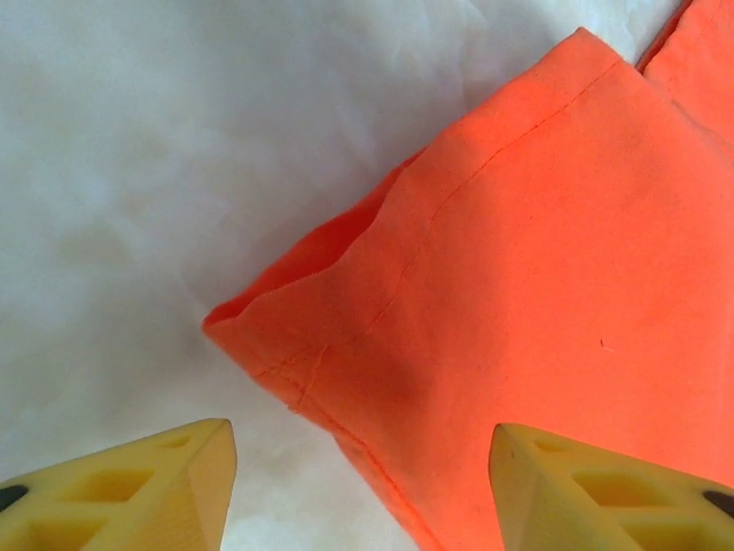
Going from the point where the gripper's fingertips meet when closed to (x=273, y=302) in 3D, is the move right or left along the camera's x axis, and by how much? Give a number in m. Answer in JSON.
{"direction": "left", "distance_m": 0.020}

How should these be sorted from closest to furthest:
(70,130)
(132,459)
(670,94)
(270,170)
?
(132,459) → (70,130) → (270,170) → (670,94)

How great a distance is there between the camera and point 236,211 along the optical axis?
0.11 meters

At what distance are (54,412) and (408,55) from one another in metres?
0.13

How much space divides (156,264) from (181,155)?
2.6 centimetres

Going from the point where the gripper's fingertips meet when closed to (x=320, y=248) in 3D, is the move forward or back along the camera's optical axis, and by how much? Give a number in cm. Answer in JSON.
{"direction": "forward", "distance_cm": 2.3}

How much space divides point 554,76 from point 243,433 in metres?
0.13

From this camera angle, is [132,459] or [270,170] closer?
[132,459]

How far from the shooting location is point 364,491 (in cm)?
13.6

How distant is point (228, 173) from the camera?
111 millimetres

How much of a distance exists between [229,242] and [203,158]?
2.1 centimetres

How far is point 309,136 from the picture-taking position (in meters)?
0.12

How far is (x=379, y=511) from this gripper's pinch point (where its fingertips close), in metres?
0.06

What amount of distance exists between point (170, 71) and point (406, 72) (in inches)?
2.64

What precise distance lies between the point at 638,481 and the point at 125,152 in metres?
0.12

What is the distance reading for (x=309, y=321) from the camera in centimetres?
10.1

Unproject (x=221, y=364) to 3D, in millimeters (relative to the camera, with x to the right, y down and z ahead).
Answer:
(-35, 21, 113)

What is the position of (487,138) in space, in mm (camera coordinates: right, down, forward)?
(35, -38, 121)

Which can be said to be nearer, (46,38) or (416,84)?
(46,38)

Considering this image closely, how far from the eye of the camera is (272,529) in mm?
122

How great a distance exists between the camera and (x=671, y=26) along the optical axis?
198 mm

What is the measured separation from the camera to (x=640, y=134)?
0.14 m

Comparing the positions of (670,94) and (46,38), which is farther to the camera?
(670,94)

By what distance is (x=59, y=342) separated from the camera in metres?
0.10

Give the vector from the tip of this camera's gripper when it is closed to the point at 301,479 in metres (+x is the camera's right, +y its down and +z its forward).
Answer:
(-0.017, 0.021, 0.032)

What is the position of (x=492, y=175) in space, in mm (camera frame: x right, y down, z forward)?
(36, -28, 122)

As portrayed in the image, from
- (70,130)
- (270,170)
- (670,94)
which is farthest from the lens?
(670,94)
